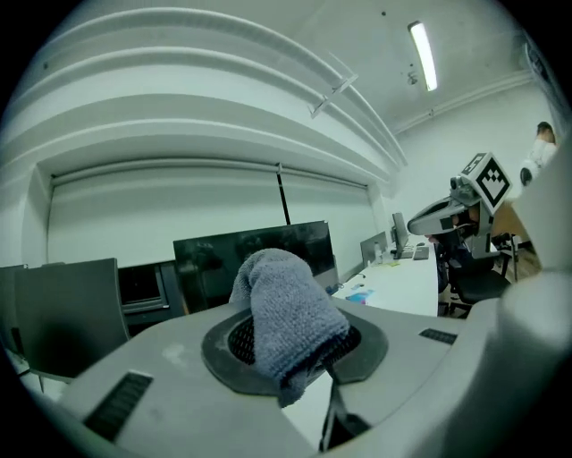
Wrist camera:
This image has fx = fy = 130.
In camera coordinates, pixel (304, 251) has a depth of 53.1 centimetres.
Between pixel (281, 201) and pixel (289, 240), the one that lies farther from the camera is pixel (281, 201).
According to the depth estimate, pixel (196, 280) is 30.9 centimetres from the camera.
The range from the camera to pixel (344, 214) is 150.6 centimetres.
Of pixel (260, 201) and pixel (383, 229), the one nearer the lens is pixel (260, 201).
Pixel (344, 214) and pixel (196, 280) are 153.7 centimetres apart.
